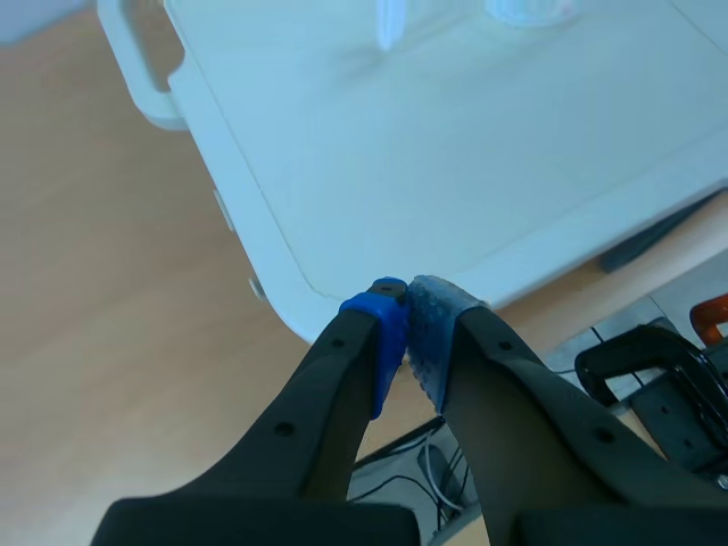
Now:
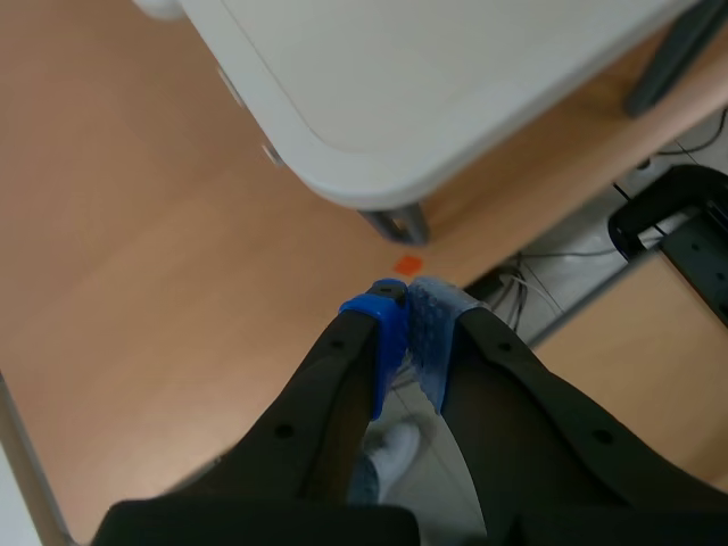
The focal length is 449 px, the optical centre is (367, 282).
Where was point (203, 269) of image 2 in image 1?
[157, 358]
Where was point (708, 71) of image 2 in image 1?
[675, 238]
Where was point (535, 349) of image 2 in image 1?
hidden
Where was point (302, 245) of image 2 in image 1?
[268, 348]
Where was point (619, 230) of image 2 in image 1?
[586, 369]
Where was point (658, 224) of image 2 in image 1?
[627, 376]
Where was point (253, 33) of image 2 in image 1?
[256, 162]
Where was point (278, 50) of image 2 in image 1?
[279, 184]
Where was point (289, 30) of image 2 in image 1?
[294, 166]
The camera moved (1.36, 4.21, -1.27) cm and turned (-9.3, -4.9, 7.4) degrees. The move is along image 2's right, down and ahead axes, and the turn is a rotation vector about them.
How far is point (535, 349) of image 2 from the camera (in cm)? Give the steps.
Match in image 1: hidden, so can't triangulate
Depth by eye ≈ 39.5 cm
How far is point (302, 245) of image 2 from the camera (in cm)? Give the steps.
Match in image 1: (268, 348)
Lens distortion: small
Corrected for the turn = (268, 348) rotated by (9.3, 4.9, -7.4) degrees = (313, 284)
Disparity in y = 284 - 245 = 39 px
Pixels from centre = 284 - 282 = 2 px
Depth = (focal length × move down - pixels from centre × move ahead) / disparity = (449 × 4.21 - 2 × (-1.27)) / 39 = (1890.29 - (-2.54)) / 39 = 1892.83 / 39 = 48.5 cm
